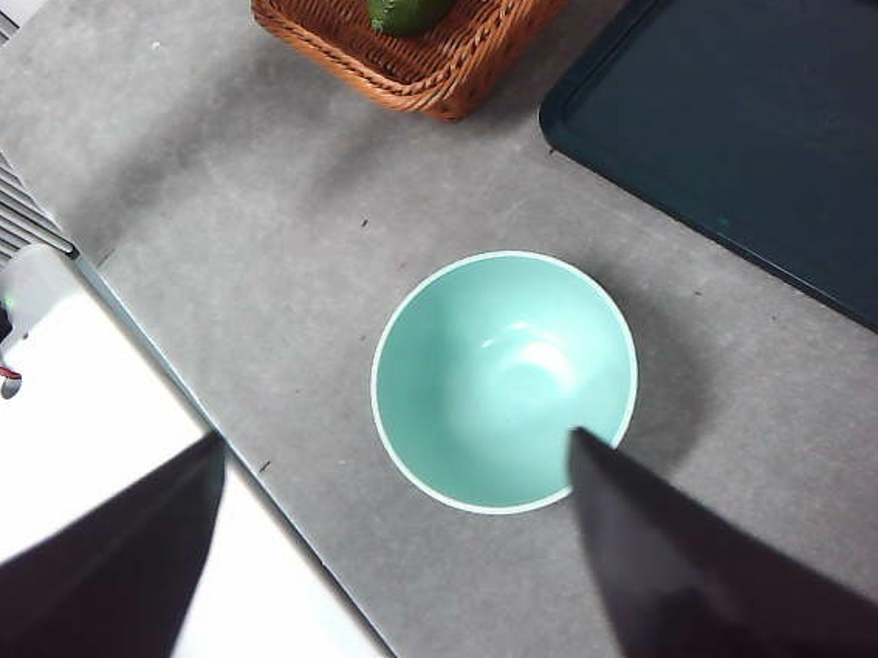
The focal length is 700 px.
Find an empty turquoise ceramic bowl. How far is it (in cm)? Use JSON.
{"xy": [504, 381], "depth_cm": 35.8}
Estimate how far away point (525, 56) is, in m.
0.44
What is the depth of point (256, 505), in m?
0.39
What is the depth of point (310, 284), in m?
0.44
